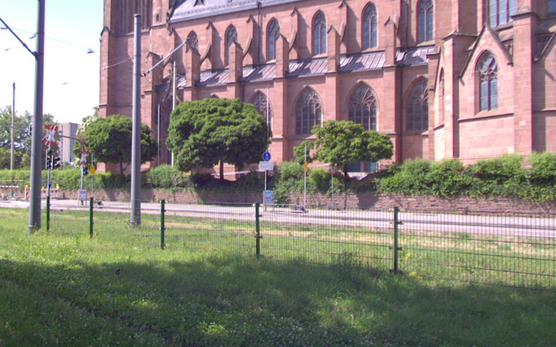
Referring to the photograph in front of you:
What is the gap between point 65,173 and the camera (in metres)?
47.8

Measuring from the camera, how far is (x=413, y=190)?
2983 centimetres

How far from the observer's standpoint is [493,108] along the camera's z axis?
34393mm

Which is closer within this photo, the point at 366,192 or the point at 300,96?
the point at 366,192

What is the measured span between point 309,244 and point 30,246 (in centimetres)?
676

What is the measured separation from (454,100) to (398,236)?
22.7 metres

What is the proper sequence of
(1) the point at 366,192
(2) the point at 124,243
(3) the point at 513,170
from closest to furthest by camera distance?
(2) the point at 124,243 < (3) the point at 513,170 < (1) the point at 366,192

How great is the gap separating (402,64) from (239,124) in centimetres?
1730

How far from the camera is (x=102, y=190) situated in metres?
44.2

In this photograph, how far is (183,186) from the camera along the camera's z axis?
39110mm

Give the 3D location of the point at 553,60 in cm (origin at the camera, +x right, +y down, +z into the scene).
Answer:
(1591, -644, 3184)

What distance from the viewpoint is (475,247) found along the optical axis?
1340cm

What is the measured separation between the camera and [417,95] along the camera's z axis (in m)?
45.1

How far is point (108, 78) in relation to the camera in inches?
2414

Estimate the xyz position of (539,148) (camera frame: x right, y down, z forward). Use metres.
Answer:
(15.19, -1.45, 31.91)

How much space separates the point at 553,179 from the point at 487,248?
15671mm

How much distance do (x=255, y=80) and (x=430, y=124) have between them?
57.9ft

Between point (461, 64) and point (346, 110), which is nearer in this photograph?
point (461, 64)

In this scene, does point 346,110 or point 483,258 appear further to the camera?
point 346,110

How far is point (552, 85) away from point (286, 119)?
22.6 m

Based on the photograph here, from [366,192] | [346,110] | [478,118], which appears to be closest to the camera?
[366,192]

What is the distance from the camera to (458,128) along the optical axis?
35.8 m

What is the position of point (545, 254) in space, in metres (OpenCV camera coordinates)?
(5.98, 1.79, 12.31)
